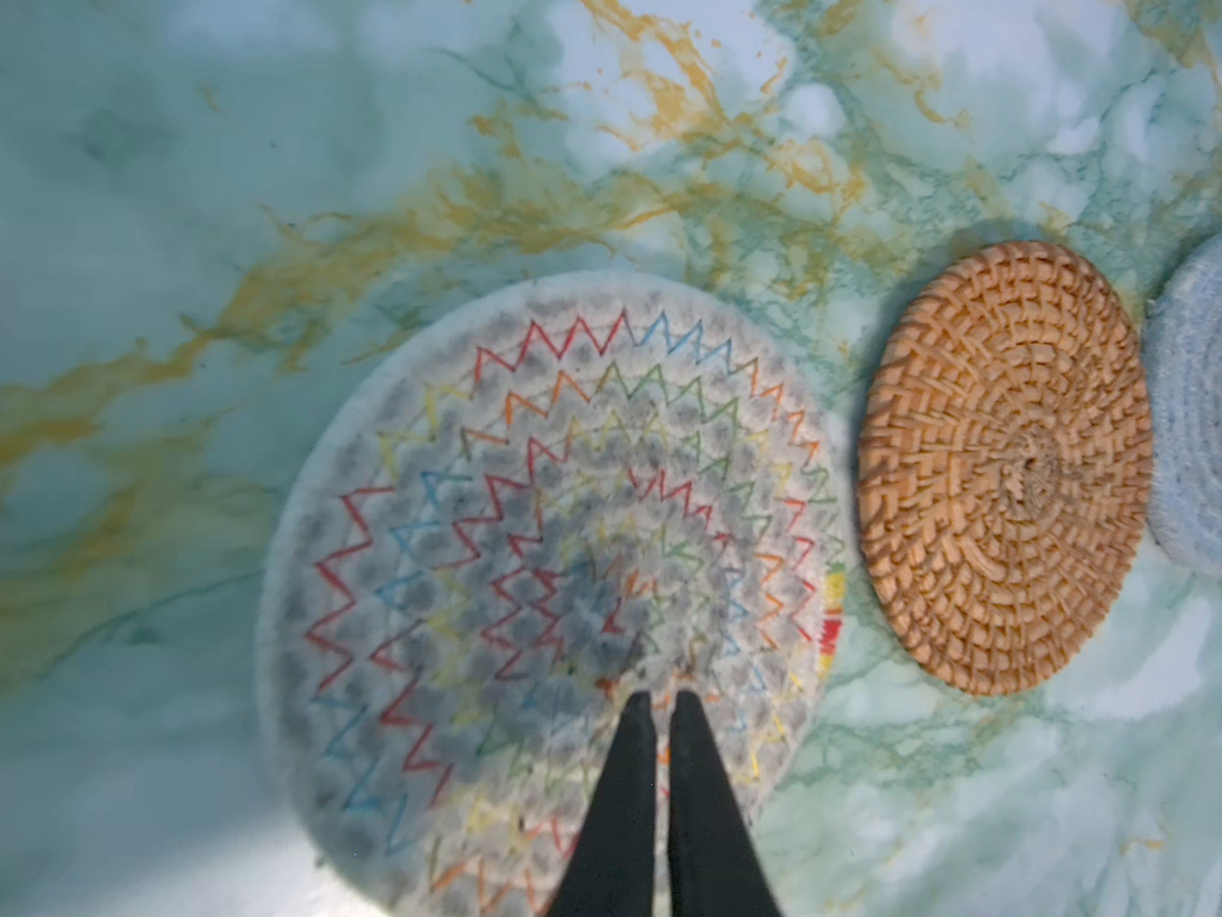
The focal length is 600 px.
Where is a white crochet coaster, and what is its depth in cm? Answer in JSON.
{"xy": [552, 589], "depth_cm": 10.0}
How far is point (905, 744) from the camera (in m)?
0.145
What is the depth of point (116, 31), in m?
0.080
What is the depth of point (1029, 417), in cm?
15.2
